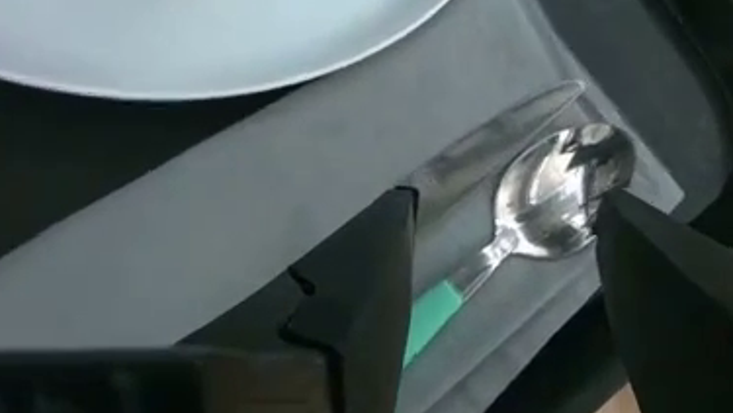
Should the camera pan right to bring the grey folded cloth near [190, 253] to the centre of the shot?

No.

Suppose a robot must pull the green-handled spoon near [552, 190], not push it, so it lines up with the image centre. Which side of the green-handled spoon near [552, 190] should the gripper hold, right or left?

Left.

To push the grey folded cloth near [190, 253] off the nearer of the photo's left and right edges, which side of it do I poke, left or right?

Right.

